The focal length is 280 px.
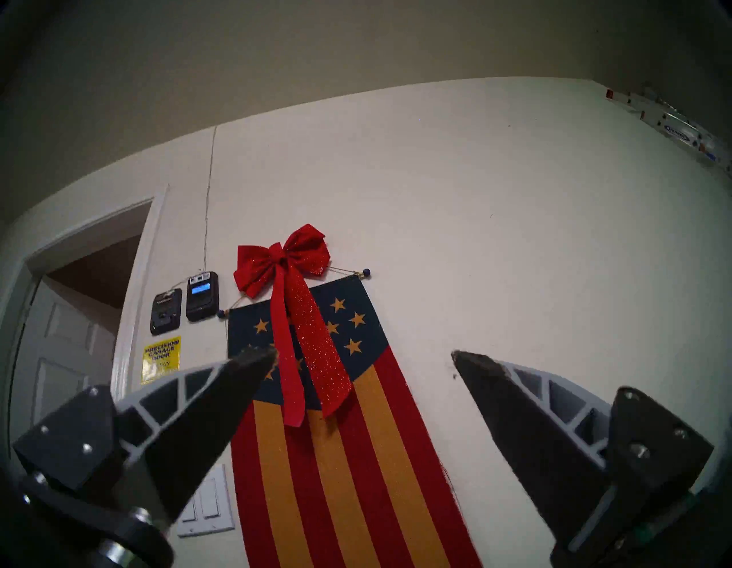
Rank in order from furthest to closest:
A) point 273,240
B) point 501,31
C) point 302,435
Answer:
point 501,31
point 273,240
point 302,435

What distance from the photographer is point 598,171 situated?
0.931m

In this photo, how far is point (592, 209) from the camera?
791mm

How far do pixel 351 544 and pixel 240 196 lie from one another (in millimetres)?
1005

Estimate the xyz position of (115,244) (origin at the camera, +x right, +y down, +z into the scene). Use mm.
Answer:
(-1132, -172, 1102)

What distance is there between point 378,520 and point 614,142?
1.736 meters

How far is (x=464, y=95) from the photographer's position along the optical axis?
141.8 centimetres

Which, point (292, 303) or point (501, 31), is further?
point (501, 31)

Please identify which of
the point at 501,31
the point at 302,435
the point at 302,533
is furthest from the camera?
the point at 501,31

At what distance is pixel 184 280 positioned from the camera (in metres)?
0.730

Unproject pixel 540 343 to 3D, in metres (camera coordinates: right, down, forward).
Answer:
(0.372, 0.129, 0.552)

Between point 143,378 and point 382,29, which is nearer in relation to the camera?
point 143,378

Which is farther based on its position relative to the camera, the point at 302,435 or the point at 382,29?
the point at 382,29

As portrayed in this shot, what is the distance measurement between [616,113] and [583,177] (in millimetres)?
1097

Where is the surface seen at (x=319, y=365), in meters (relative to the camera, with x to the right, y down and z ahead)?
(-0.086, 0.160, 0.534)

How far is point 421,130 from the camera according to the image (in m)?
1.164

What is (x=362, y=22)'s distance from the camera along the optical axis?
3.958 feet

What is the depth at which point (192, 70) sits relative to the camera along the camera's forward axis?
1.162 meters

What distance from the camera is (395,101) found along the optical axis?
1400 mm

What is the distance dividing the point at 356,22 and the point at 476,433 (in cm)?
175.0

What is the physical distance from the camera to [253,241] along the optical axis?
0.803m

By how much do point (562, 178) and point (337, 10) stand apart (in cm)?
129.6

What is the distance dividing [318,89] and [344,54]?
0.232 metres
